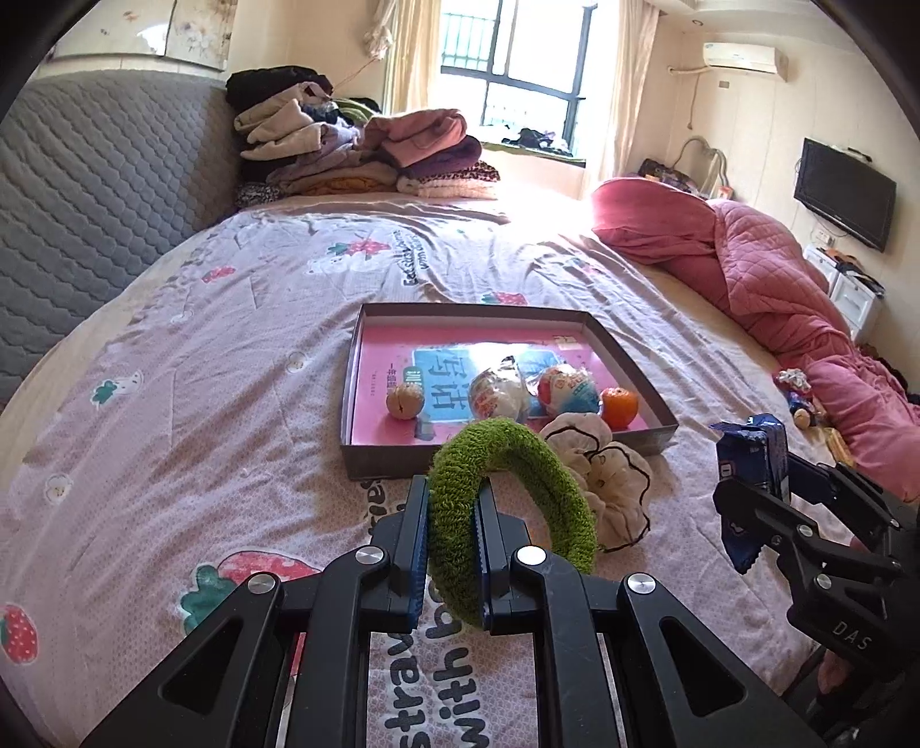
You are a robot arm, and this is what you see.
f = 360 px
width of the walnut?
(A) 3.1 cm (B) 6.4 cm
(A)

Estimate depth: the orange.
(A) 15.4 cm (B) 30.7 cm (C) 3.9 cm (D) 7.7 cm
(B)

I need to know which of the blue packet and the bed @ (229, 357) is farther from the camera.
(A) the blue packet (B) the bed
(B)

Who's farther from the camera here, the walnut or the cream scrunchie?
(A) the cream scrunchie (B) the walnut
(B)

